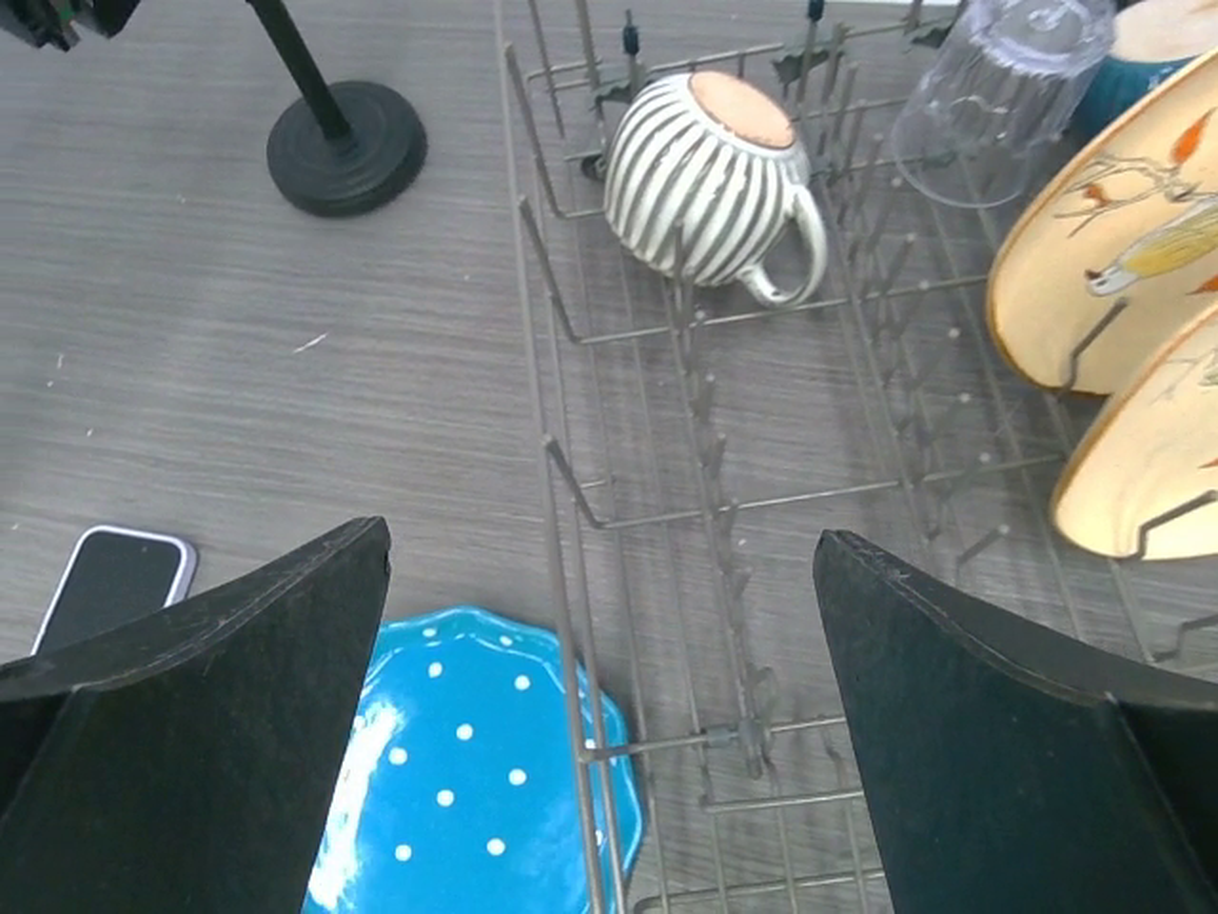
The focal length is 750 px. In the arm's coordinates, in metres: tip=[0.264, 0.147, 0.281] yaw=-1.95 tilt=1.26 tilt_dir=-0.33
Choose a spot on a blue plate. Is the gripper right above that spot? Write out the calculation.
Blue plate: pixel (453, 810)
Going straight down, the gripper lands at: (681, 678)
Gap right in the picture ≈ -0.115 m
Gap up in the picture ≈ -0.064 m
Picture right, in the arm's axes = (cos(yaw), sin(yaw)) = (cos(-1.95), sin(-1.95)) = (-0.370, -0.929)
Picture up, in the arm's axes = (-sin(yaw), cos(yaw)) = (0.929, -0.370)
Move = gap right × picture right + gap up × picture up = -0.115 × (-0.370, -0.929) + (-0.064) × (0.929, -0.370) = (-0.017, 0.131) m
Goal = tip + move = (0.264, 0.147) + (-0.017, 0.131) = (0.247, 0.278) m
Distance to move = √((-0.017)² + 0.131²) = 0.132 m
Lined up (within 0.02 m)? 0.132 ≥ 0.02, so no
